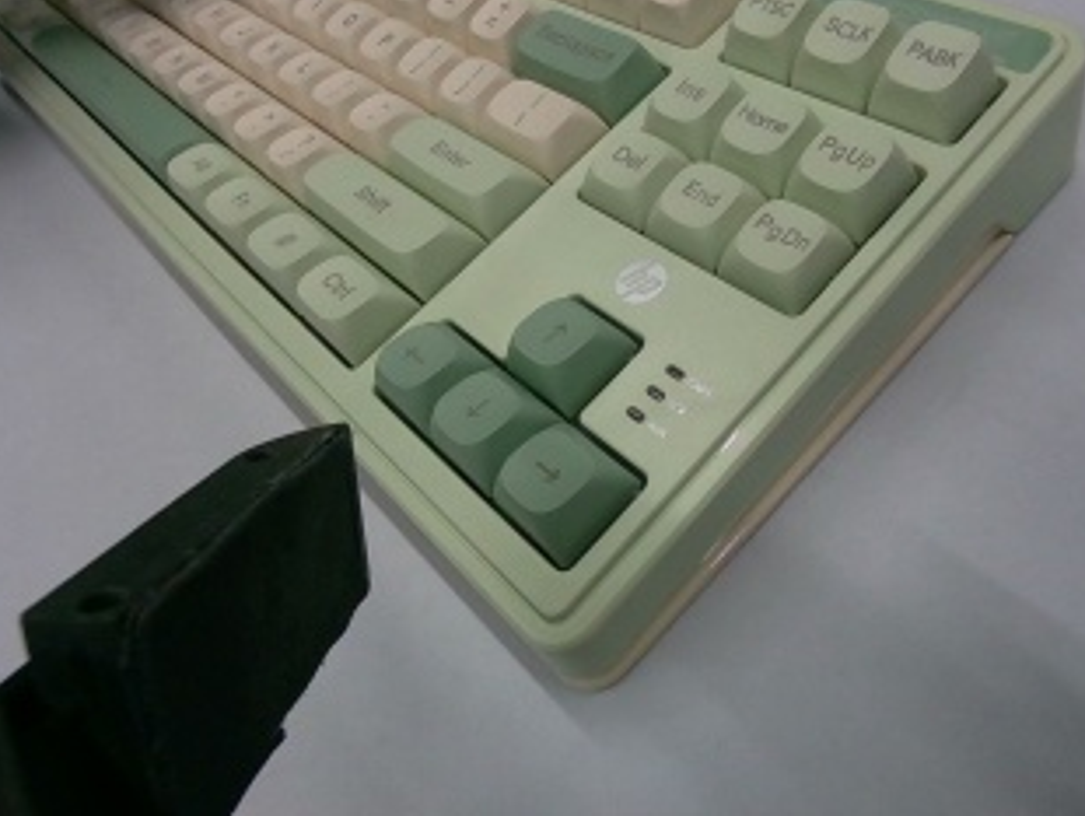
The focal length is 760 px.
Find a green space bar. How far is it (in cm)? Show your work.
Position in the image: (134, 110)
Edge pixels: (91, 110), (130, 70)
Size in the image = sqrt((130 - 91)^2 + (110 - 70)^2) = 56 px
Physical size: about 1.6 cm
Depth = focal length * physical size / size in the image = 760 * 1.6 / 56 = 21.7 cm
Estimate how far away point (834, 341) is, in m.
0.127
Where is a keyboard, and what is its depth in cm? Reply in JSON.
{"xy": [582, 218], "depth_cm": 15.4}
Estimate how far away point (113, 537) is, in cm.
16.4
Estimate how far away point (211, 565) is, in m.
0.065
